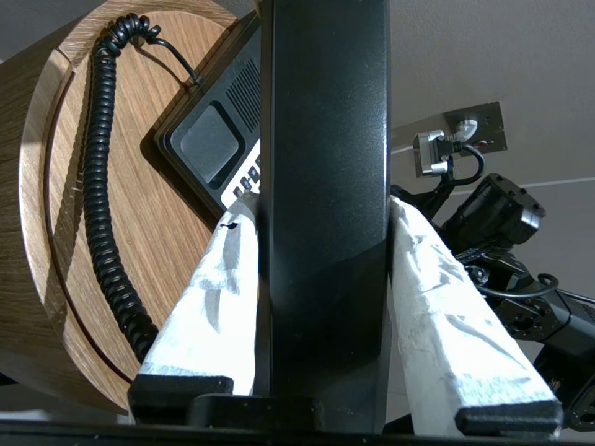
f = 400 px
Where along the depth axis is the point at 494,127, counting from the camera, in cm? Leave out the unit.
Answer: 72.9
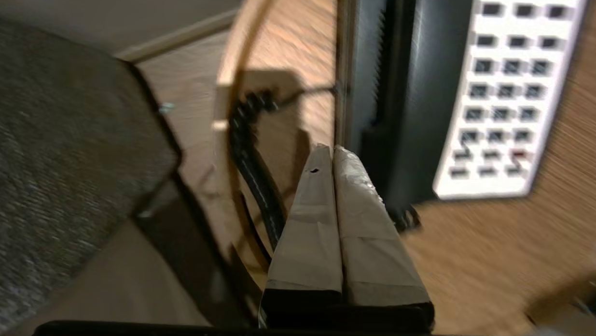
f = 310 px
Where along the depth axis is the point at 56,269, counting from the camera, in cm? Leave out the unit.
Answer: 28.1
